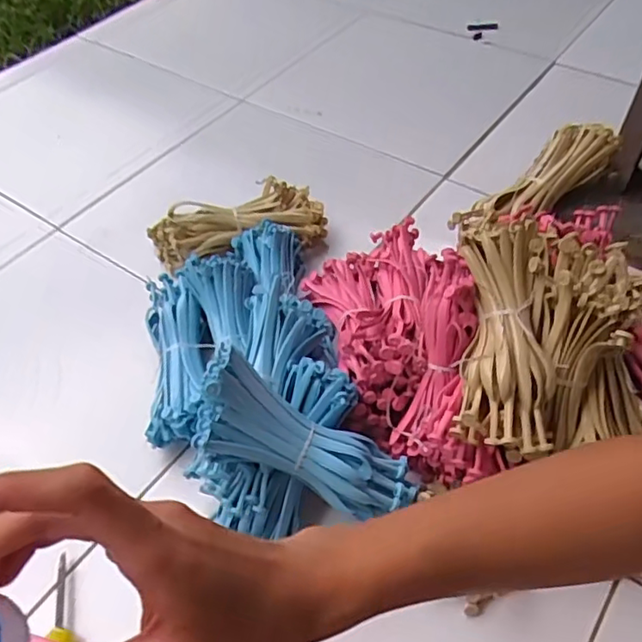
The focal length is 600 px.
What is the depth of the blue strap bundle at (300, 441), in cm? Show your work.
Endpoints: (208, 364), (414, 500)
Physical size ≈ 21.4 cm
Apparent size = √((414 - 208)² + (500 - 364)²) = 247 px
Depth = focal length · physical size / apparent size = 600 · 21.4 / 247 = 52.0 cm
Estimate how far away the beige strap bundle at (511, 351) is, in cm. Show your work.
Endpoints: (524, 214), (521, 457)
Physical size ≈ 21.0 cm
Apparent size = √((524 - 521)² + (457 - 214)²) = 243 px
Depth = focal length · physical size / apparent size = 600 · 21.0 / 243 = 51.9 cm
